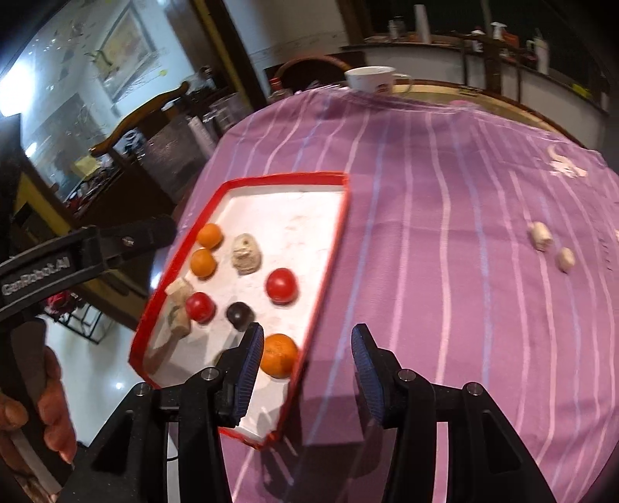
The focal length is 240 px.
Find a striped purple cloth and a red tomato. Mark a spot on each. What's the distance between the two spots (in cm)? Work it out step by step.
Striped purple cloth: pixel (439, 266), depth ≈ 20.3 cm
Red tomato: pixel (282, 290), depth ≈ 21.2 cm
Difference in the image plane ≈ 15.1 cm
Depth difference = 21.2 − 20.3 = 0.9 cm
Total distance = √(difference in the image plane² + depth difference²) = √(15.1² + 0.9²) = 15.1 cm
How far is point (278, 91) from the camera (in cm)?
54.8
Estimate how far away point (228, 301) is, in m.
0.248
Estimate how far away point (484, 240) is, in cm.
20.0
